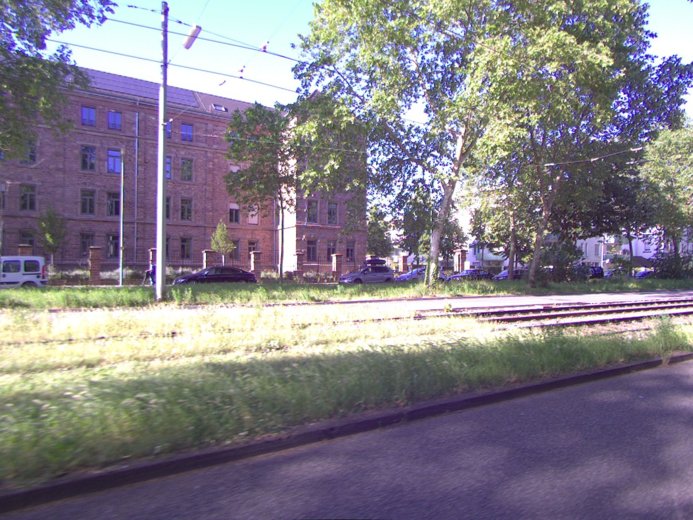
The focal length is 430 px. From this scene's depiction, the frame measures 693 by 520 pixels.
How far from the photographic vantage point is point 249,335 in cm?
747

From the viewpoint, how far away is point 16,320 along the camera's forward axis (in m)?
9.01

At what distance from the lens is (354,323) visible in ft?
30.1

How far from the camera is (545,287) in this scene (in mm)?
28234

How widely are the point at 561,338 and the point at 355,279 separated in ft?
66.3

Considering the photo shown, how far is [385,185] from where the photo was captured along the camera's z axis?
26.5 meters

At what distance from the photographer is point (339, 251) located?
39139 millimetres

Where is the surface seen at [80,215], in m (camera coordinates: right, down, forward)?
(-23.68, -3.78, 37.81)

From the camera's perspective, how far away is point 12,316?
9.10 meters

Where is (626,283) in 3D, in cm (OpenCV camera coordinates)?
(2205, 174, 3366)

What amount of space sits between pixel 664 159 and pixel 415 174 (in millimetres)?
40345

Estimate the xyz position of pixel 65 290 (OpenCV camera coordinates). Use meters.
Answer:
(-10.26, 1.05, 15.48)

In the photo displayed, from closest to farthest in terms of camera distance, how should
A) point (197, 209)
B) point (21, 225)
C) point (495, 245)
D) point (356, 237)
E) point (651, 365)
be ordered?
1. point (651, 365)
2. point (21, 225)
3. point (197, 209)
4. point (356, 237)
5. point (495, 245)

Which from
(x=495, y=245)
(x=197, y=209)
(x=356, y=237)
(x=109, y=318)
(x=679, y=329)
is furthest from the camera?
(x=495, y=245)

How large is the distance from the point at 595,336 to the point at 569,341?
75cm

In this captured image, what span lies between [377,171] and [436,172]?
4271 millimetres

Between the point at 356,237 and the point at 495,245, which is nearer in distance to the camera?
the point at 356,237

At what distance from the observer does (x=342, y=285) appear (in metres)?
22.3

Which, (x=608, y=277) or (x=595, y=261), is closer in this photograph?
(x=608, y=277)

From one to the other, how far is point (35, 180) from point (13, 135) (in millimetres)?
20531

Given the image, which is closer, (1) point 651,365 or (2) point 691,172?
(1) point 651,365

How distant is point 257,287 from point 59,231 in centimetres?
2103

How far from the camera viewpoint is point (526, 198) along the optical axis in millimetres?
39471
